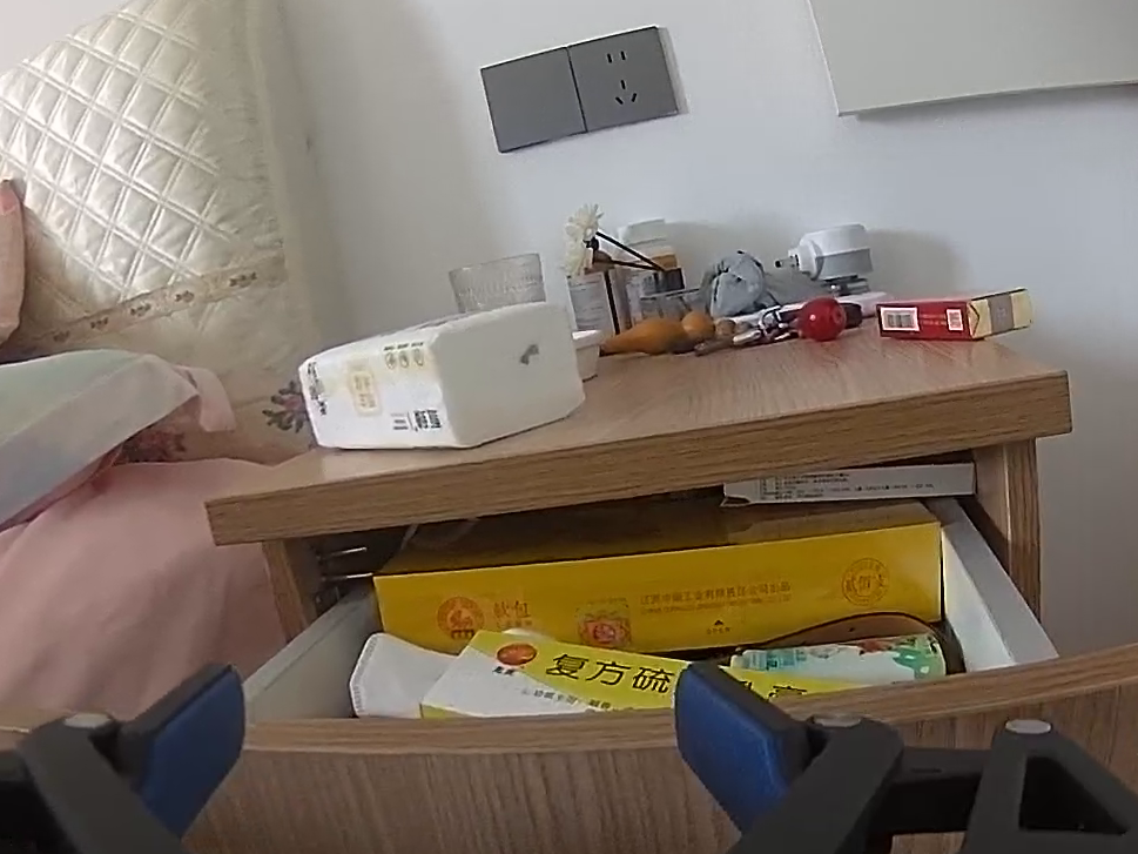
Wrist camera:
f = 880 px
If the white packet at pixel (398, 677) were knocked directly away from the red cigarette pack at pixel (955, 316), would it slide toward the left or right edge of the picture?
left

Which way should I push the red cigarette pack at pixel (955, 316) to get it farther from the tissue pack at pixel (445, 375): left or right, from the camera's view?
right

